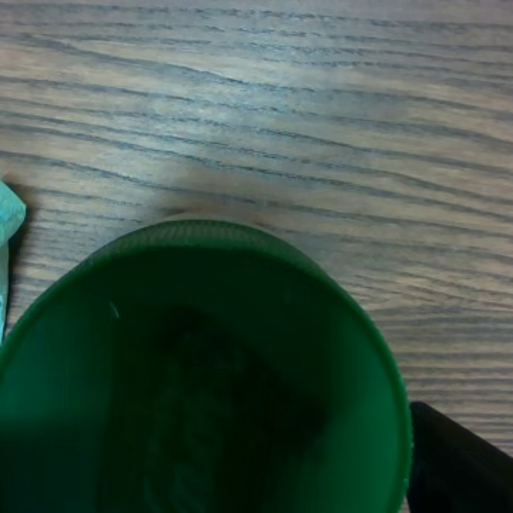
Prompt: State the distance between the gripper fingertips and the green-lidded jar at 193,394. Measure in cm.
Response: 3.3

